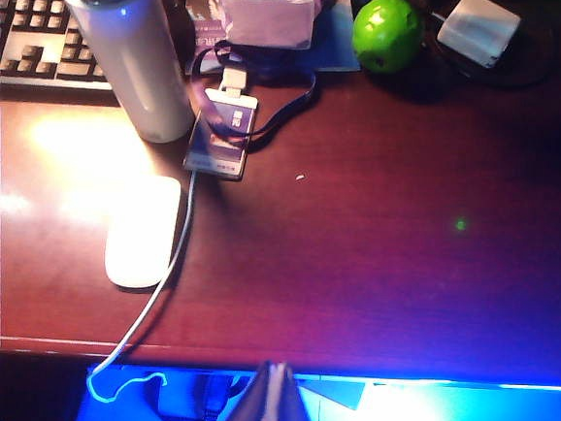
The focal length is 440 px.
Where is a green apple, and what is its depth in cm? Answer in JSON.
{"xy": [386, 37], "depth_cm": 48.4}
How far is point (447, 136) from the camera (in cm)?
50.6
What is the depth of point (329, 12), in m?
0.56
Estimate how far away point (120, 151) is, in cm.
46.5
